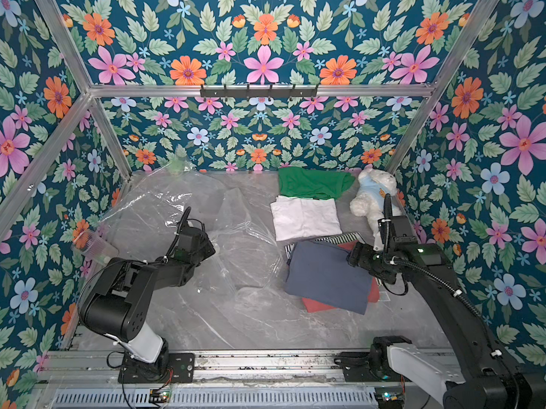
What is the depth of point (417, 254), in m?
0.534
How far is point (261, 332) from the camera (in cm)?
81.6
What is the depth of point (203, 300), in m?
0.876
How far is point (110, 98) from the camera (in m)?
0.982
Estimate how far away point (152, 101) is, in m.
0.992
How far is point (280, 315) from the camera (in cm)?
84.6
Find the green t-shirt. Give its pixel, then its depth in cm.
(299, 182), 117.6 cm
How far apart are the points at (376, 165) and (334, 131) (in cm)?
29.9
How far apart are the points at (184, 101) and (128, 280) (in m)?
0.695
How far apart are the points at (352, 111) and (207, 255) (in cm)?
75.5
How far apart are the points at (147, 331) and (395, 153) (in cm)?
113.6
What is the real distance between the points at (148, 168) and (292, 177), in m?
0.656
